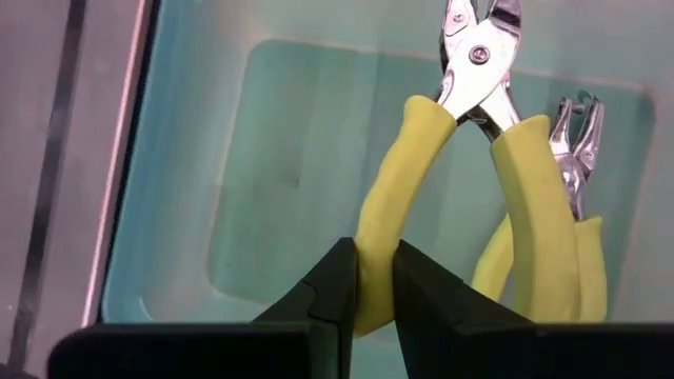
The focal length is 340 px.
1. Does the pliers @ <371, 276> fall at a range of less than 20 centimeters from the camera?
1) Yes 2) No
1)
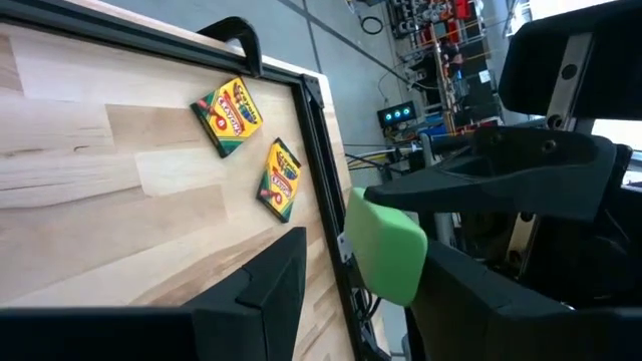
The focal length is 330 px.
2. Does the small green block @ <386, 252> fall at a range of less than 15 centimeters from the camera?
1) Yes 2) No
1)
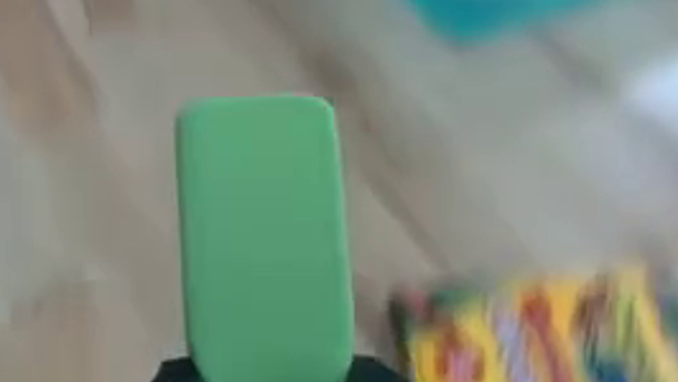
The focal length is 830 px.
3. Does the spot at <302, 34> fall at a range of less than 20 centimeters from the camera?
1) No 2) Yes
1)
